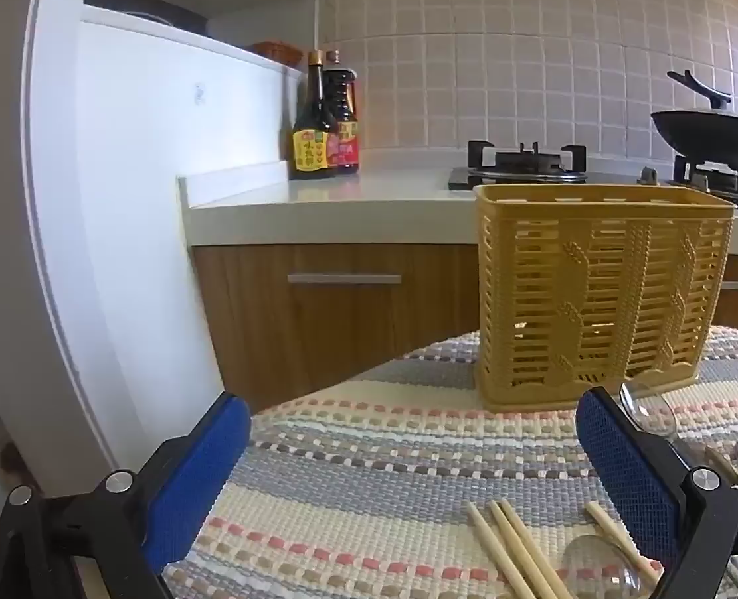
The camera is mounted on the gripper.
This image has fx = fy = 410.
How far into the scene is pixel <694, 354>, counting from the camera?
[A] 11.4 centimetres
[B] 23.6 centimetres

B

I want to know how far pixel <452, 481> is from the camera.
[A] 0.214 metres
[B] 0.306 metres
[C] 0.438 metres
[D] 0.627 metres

A

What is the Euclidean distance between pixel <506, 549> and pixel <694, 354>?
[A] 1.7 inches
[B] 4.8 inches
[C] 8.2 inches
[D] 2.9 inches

C

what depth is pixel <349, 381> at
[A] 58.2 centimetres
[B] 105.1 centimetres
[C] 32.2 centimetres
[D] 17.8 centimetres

C

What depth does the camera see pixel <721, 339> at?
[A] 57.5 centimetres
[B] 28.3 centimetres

B

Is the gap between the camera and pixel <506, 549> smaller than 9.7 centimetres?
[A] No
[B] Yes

A

